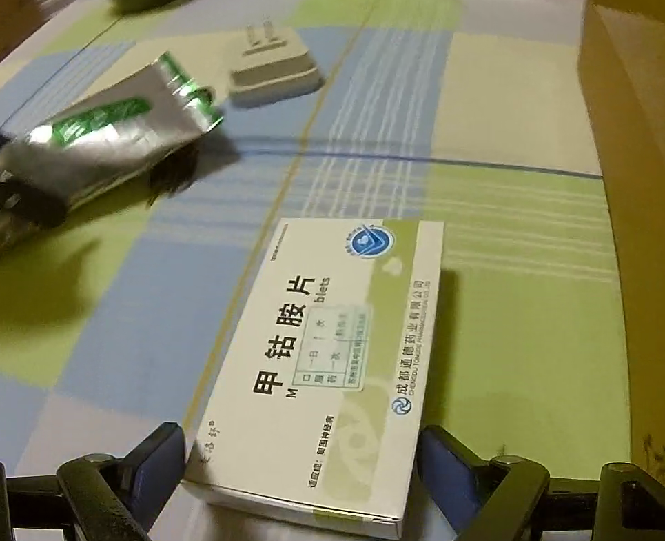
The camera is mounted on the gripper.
**Depth to the medicine box @ (324,379), please. (Unit: millimeters)**
144

**Depth to point (106,7), please. (Unit: millimeters)**
531

**Depth to point (97,474), please. (Unit: millimeters)**
84

**Depth to point (612,200), please. (Unit: millimeters)**
233

**Depth to point (235,78), please. (Unit: millimeters)**
315

**Depth to point (569,446), please. (Unit: millimeters)**
166

**Point (106,7) to the medicine box @ (324,379), how far? (Unit: millimeters)**
592

**Is point (53,483) less than 200 millimeters from the camera?**
Yep.

